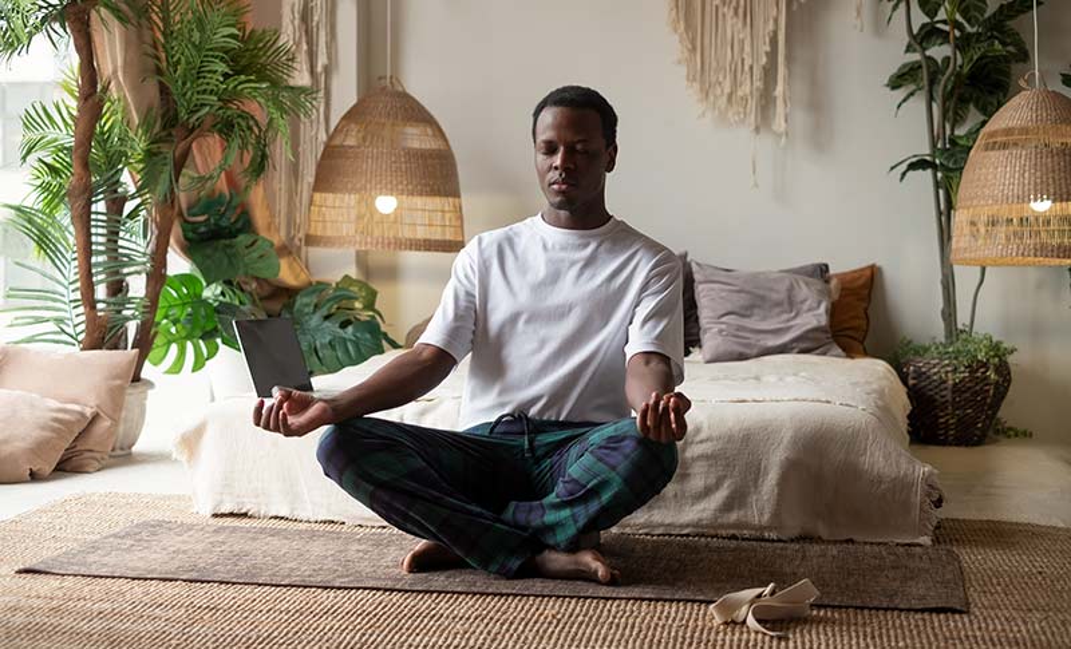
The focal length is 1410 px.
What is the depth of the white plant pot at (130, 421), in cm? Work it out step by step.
Endpoints: (142, 379), (124, 455)
Real size ≈ 26.0 cm
Size in the image = √((142 - 124)² + (455 - 379)²) = 78 px
Depth = focal length · real size / size in the image = 1410 · 26.0 / 78 = 470.0 cm
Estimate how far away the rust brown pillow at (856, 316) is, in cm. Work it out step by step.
Endpoints: (866, 264), (854, 357)
Real size ≈ 34.1 cm
Size in the image = √((866 - 854)² + (357 - 264)²) = 94 px
Depth = focal length · real size / size in the image = 1410 · 34.1 / 94 = 511.5 cm
